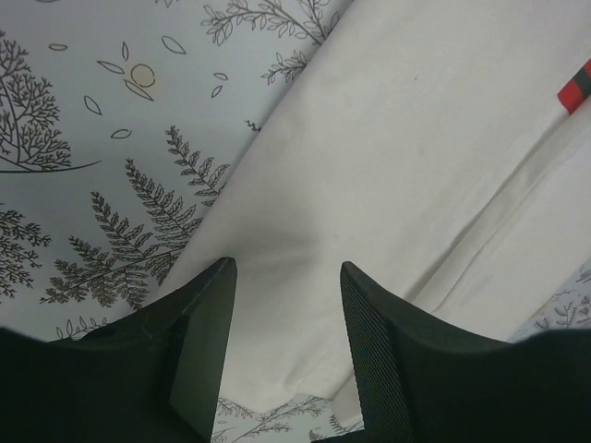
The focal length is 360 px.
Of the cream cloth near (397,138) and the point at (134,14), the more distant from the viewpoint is the cream cloth near (397,138).
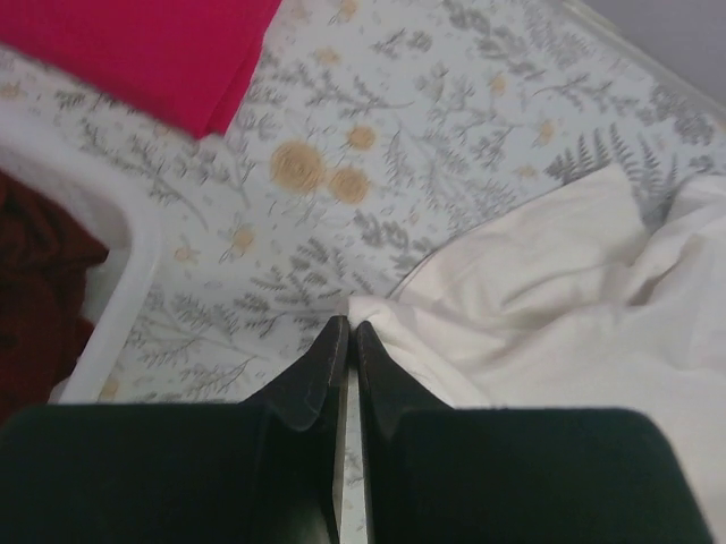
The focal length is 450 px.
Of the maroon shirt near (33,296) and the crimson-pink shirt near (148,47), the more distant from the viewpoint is the crimson-pink shirt.
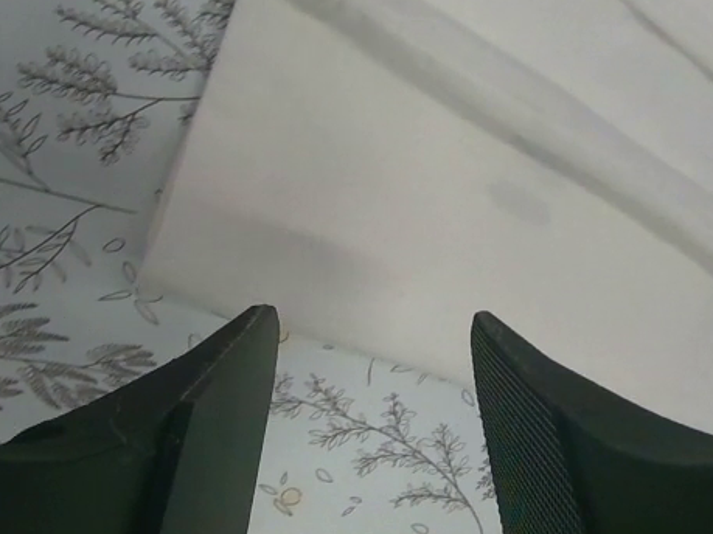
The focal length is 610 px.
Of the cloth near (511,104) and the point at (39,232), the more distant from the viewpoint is the cloth near (511,104).
